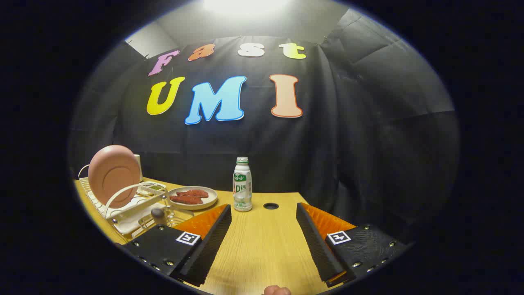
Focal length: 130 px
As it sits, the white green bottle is 19 cm tall.
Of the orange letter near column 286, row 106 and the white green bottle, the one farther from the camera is the orange letter.
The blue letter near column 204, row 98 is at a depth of 61 cm.
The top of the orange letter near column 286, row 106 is 68 cm above the tabletop.
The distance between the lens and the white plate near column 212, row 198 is 45 cm.
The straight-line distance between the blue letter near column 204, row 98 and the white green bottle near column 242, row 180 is 55 cm.
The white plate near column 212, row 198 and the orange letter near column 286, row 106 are 57 cm apart.
